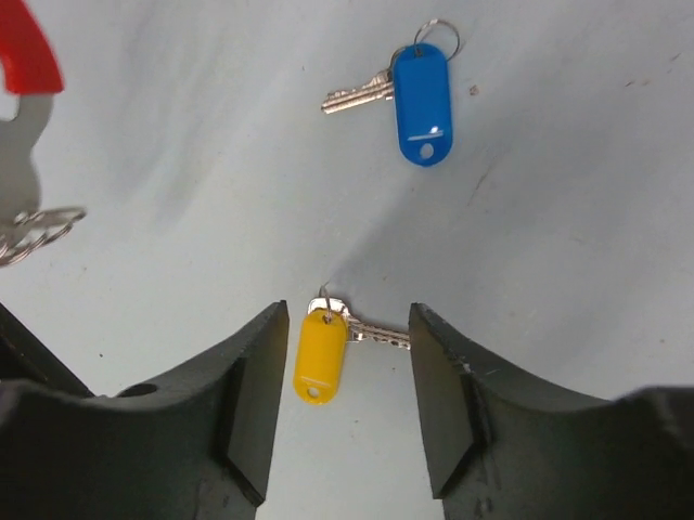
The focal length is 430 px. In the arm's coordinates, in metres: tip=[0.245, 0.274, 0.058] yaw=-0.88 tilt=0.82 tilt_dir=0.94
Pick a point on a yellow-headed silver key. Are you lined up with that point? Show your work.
Yellow-headed silver key: pixel (319, 359)
Spot straight below the gripper: (375, 290)
Offset right in the image: about -0.025 m
Offset up in the image: about -0.031 m
Image right, in the arm's axes = (cos(yaw), sin(yaw)) = (cos(-0.88), sin(-0.88)) = (0.637, -0.771)
Image up, in the arm's axes = (-sin(yaw), cos(yaw)) = (0.771, 0.637)
Move = offset right * image right + offset up * image up = -0.025 * (0.637, -0.771) + (-0.031) * (0.771, 0.637) = (-0.040, 0.000) m
Target = tip + move = (0.245, 0.274) + (-0.040, 0.000) = (0.205, 0.274) m
Length of the move = sqrt((-0.040)^2 + 0.000^2) = 0.040 m
Lined up (within 0.02 m)? 0.040 >= 0.02, so no
